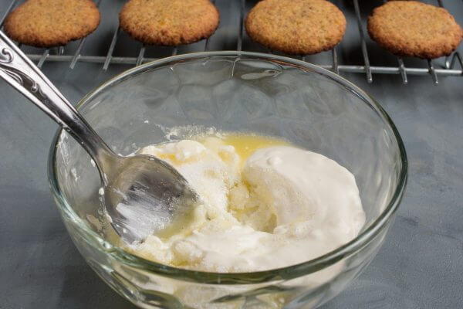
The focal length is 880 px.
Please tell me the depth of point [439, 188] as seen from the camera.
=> 20.3 inches
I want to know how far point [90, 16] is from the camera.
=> 24.3 inches
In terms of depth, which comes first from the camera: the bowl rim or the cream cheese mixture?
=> the bowl rim
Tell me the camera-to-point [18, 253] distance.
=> 18.8 inches
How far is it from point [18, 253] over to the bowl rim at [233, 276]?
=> 6.4 inches
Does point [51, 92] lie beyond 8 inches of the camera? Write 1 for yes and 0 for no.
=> 1
